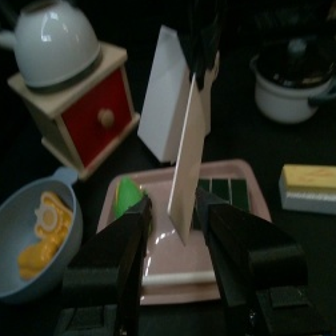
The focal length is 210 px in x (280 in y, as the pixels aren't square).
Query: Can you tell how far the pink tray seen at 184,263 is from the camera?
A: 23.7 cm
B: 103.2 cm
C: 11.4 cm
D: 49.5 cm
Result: A
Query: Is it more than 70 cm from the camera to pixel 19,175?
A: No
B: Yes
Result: A
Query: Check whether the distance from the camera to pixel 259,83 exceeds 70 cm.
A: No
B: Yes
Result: A
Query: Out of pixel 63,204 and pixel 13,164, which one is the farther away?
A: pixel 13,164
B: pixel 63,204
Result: A
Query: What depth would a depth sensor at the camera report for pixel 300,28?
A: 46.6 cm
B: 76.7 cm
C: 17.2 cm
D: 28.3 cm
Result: A
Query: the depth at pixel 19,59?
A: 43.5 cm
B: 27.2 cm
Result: B
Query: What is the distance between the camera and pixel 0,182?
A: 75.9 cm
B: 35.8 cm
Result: B
